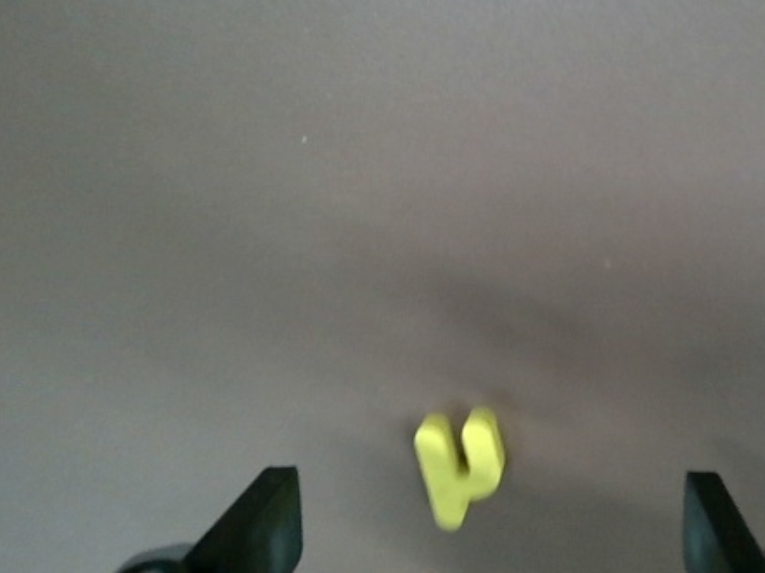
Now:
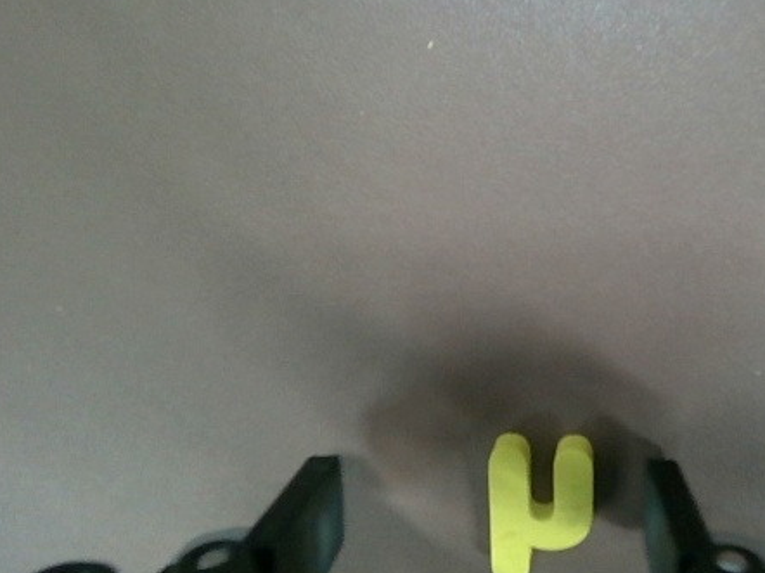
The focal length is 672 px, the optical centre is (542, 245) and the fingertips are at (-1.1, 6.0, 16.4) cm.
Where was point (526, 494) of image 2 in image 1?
[451, 459]
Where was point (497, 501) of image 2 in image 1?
[429, 465]
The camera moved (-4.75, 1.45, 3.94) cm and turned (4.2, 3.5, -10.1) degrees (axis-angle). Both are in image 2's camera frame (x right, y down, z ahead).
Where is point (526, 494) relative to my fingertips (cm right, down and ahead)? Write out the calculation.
In image 1: (451, 459)
Lens distortion: small
Without the rotation = (451, 459) rotated by (-4.2, -3.5, 10.1) degrees = (364, 493)
Shift in x = 364 - 526 = -162 px
Pixels from centre = 364 - 542 = -178 px
Depth = (focal length * move right - pixels from centre * move ahead) / shift = (672 * (-4.75) - (-178) * 3.94) / (-162) = (-3192 - (-701.32)) / (-162) = -2490.68 / (-162) = 15.4 cm
Right of the camera = (x - centre x) * depth / focal length = (526 - 542) * 15.4 / 672 = -0.4 cm
Down from the camera = (y - centre y) * depth / focal length = (494 - 245) * 15.4 / 672 = 5.7 cm
Offset = (right, down, depth) - fingertips = (-0.4, 5.7, 15.4) - (-1.1, 6.0, 16.4) = (0.7, -0.3, -1.0) cm
Between the fingers? yes
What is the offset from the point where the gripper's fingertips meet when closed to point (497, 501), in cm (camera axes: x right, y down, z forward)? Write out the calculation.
In image 1: (429, 465)
Lens distortion: small
Without the rotation = (429, 465) rotated by (-4.2, -3.5, 10.1) degrees = (340, 496)
Shift in x = 340 - 497 = -157 px
Pixels from centre = 340 - 542 = -202 px
Depth = (focal length * move right - pixels from centre * move ahead) / shift = (672 * (-4.75) - (-202) * 3.94) / (-157) = (-3192 - (-795.88)) / (-157) = -2396.12 / (-157) = 15.3 cm
Right of the camera = (x - centre x) * depth / focal length = (497 - 542) * 15.3 / 672 = -1.0 cm
Down from the camera = (y - centre y) * depth / focal length = (501 - 245) * 15.3 / 672 = 5.8 cm
Offset = (right, down, depth) - fingertips = (-1.0, 5.8, 15.3) - (-1.1, 6.0, 16.4) = (0.1, -0.2, -1.1) cm
Between the fingers? yes
